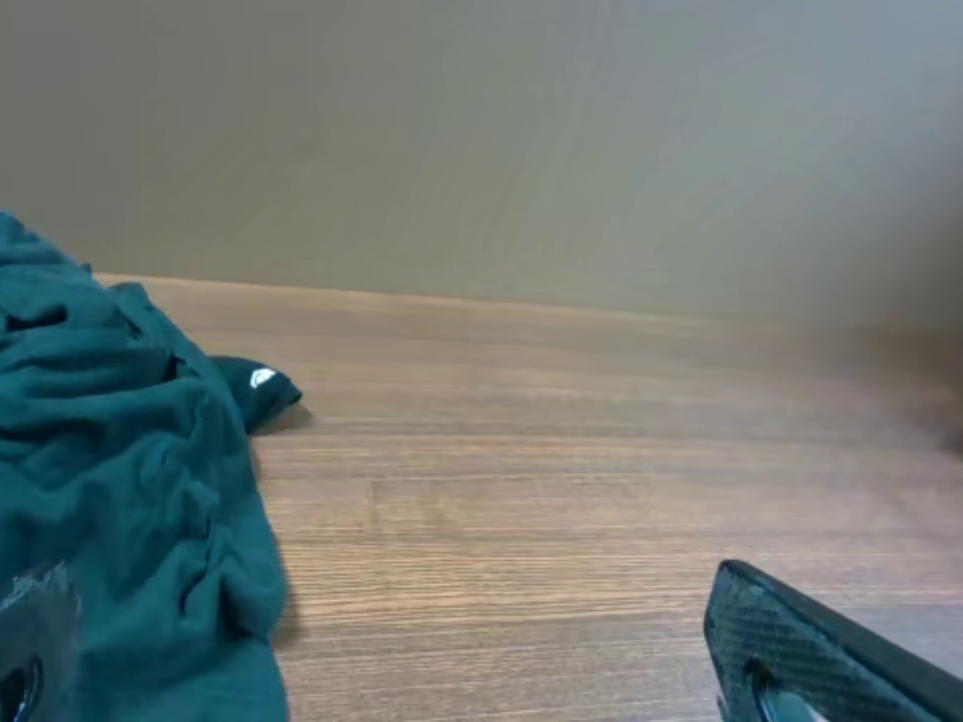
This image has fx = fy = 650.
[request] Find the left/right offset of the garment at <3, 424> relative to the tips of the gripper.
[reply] 17.1 cm left
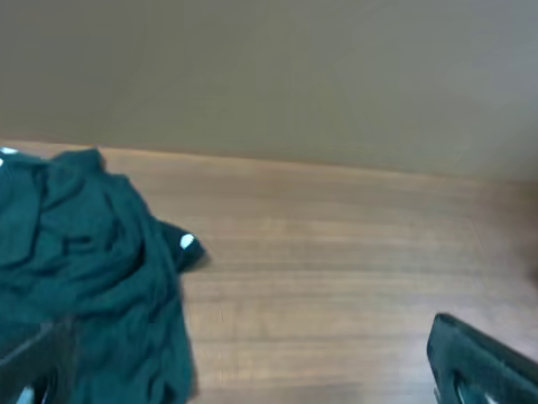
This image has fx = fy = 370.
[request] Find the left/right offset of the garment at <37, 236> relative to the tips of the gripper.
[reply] 23.8 cm left
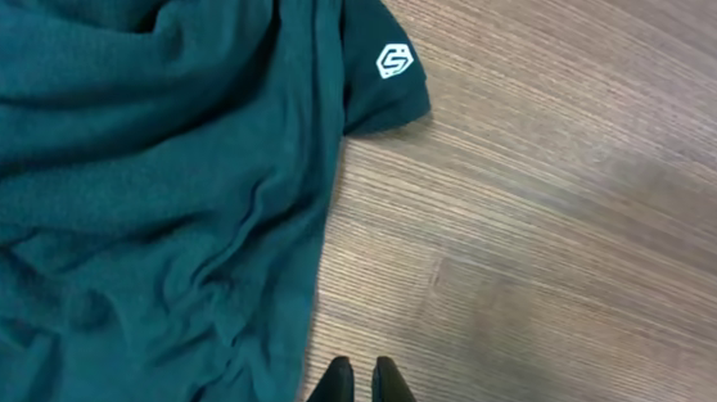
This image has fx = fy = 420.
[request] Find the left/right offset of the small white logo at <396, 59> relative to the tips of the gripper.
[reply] 1.5 cm right
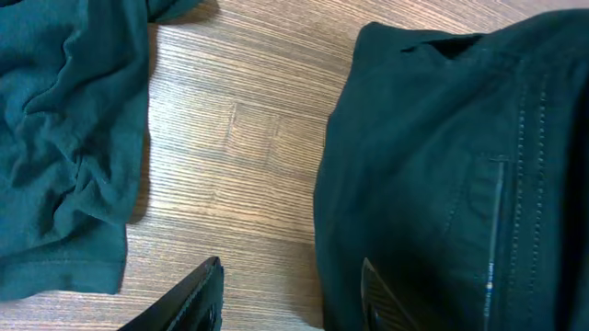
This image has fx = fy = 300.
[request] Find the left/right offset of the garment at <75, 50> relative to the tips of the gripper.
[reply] 12.4 cm left
